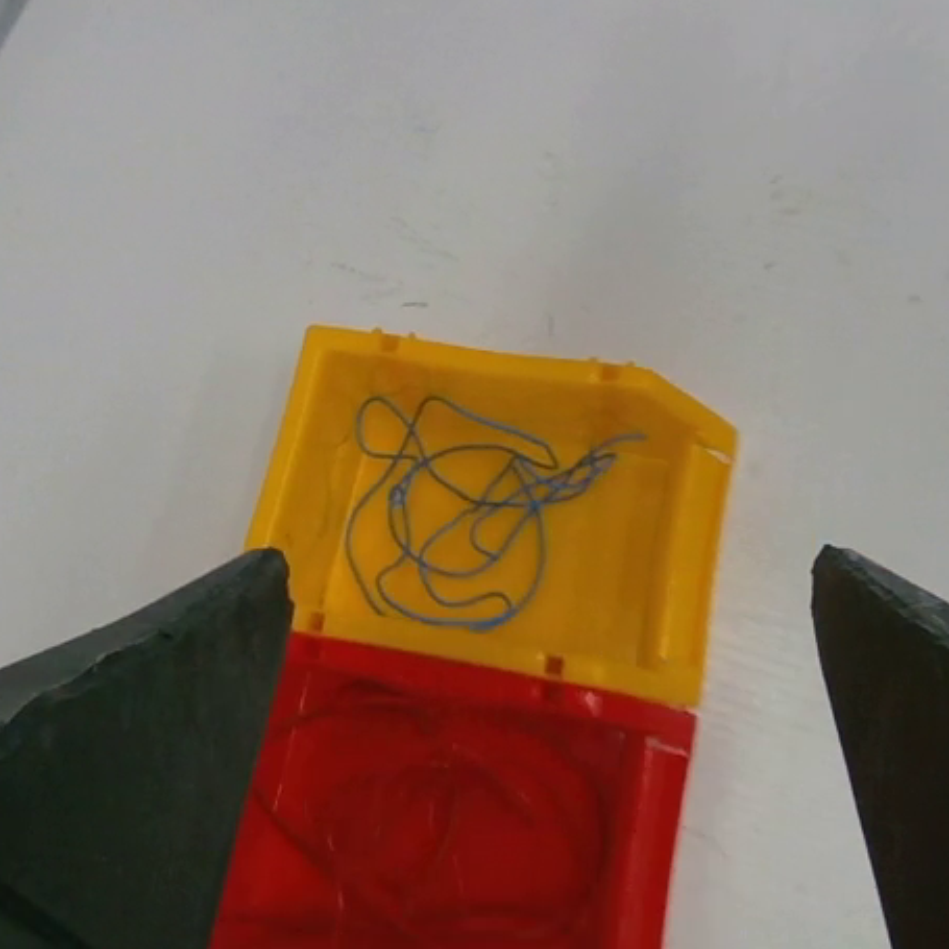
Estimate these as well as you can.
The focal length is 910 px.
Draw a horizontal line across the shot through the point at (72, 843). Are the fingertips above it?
yes

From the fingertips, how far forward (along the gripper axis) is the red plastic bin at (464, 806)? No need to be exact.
5 cm

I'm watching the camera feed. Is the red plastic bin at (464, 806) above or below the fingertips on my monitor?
below

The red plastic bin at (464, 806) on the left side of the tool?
yes

